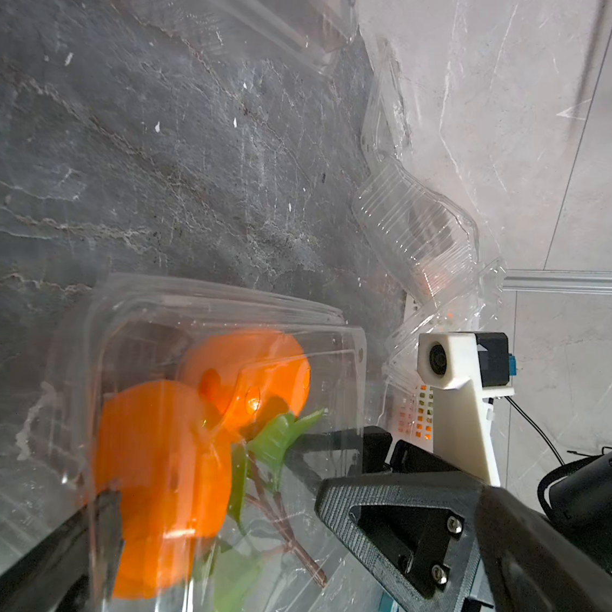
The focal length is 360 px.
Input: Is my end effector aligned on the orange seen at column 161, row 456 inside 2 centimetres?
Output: Nope.
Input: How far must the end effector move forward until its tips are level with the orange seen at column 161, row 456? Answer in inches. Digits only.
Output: 0.7
